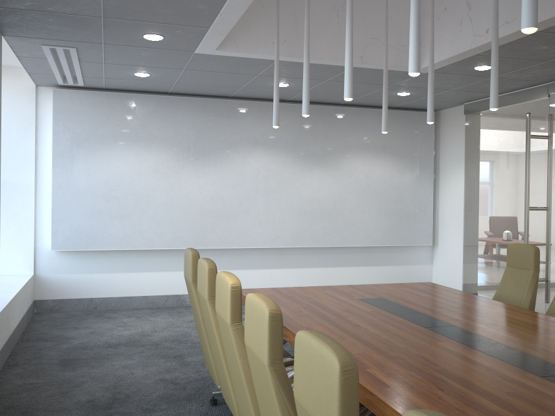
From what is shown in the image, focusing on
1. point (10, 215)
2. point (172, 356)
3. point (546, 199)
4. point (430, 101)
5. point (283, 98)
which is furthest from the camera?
point (283, 98)

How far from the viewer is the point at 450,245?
1038 centimetres

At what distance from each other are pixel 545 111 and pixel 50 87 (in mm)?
7371

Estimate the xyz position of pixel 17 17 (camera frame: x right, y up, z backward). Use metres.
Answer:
(-2.41, 1.78, -5.37)

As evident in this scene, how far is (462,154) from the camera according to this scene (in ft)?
32.9

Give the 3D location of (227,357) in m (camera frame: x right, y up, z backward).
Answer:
(-0.32, -0.95, -3.70)

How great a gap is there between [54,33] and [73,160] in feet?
10.7

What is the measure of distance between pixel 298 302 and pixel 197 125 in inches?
191

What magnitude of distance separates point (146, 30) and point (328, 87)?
11.6 feet

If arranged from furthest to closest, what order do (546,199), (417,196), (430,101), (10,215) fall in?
(417,196) → (10,215) → (546,199) → (430,101)

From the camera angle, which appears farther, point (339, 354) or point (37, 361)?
point (37, 361)

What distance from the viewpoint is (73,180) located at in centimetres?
889

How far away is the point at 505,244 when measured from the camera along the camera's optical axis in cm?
887

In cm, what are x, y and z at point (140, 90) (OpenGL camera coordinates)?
(-217, 187, -915)

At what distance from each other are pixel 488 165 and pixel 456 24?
3.46 metres

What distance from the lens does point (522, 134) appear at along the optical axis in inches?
335

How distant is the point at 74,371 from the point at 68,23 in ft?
11.6

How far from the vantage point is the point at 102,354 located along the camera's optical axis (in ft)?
22.1

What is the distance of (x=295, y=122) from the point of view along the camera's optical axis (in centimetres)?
987

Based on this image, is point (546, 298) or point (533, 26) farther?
point (546, 298)

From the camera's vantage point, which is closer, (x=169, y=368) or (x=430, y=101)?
(x=430, y=101)

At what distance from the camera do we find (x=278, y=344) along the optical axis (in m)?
2.53

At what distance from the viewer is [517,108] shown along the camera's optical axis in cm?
863
